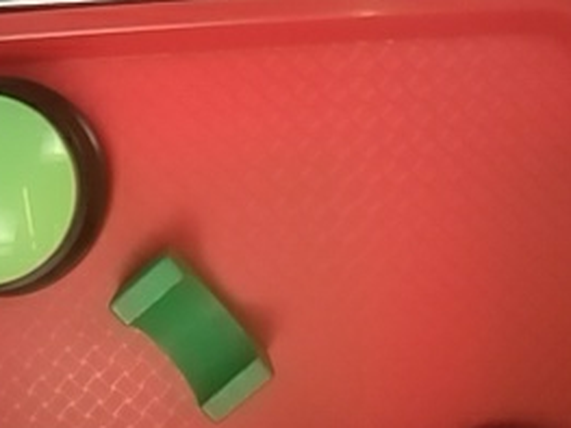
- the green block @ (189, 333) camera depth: 29.6cm
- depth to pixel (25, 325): 30.2cm
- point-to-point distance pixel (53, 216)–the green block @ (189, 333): 7.5cm
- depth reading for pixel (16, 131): 25.7cm
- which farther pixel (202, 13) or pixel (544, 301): pixel (544, 301)
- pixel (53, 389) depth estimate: 30.8cm
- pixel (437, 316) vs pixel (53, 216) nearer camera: pixel (53, 216)
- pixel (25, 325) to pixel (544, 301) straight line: 22.8cm
